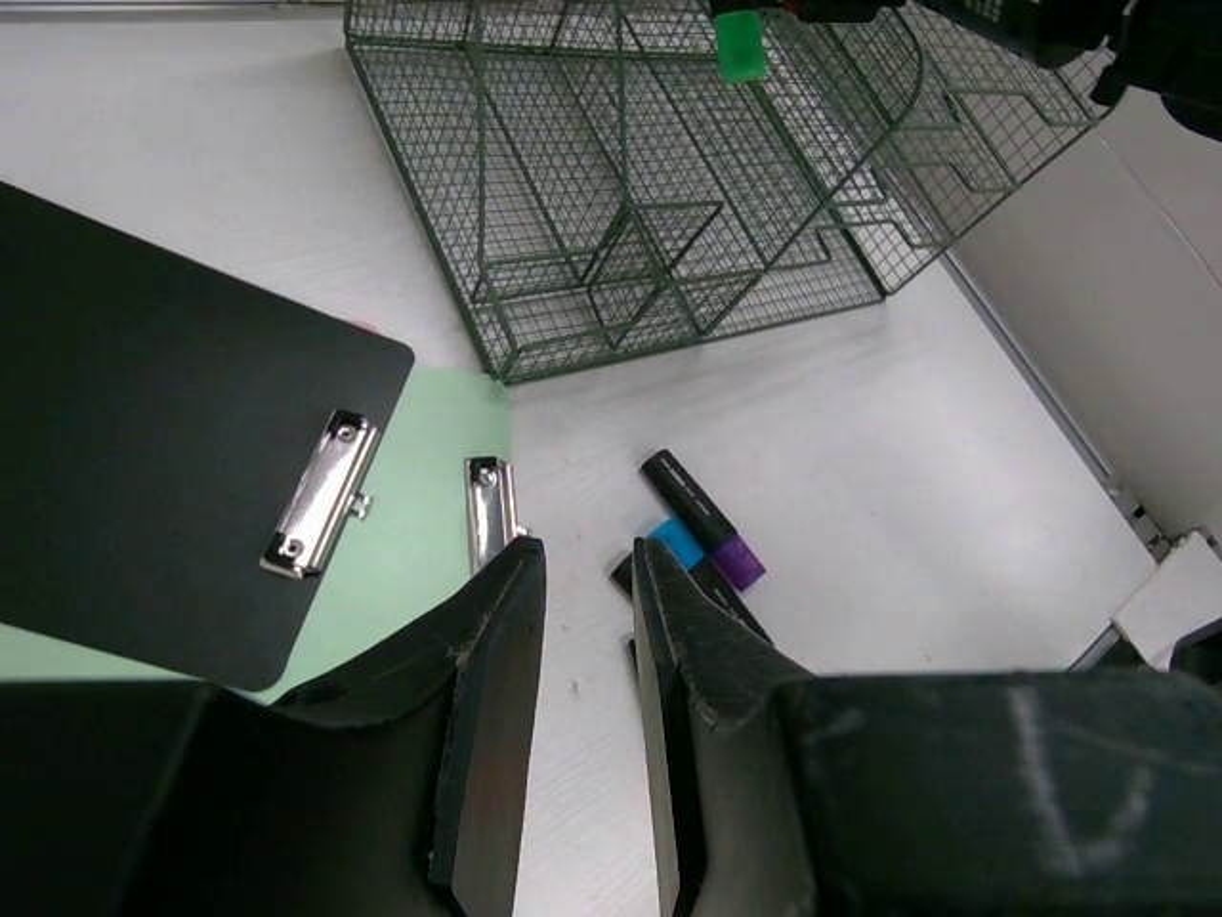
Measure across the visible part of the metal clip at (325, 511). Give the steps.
Physical span ≈ 9.7 cm
Endpoints: (293, 578), (370, 422)
Span in the image = √((370 − 293)² + (578 − 422)²) = 174 px
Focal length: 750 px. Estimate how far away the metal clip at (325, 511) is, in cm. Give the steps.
Distance from the camera = focal length × physical span ÷ span in the image = 750 × 9.7 ÷ 174 = 41.8 cm
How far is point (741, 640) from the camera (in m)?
0.091
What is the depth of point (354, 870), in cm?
5.4
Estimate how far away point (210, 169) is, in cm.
46.4
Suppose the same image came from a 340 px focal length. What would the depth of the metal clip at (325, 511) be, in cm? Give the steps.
Distance from the camera = focal length × physical span ÷ span in the image = 340 × 9.7 ÷ 174 = 19.0 cm
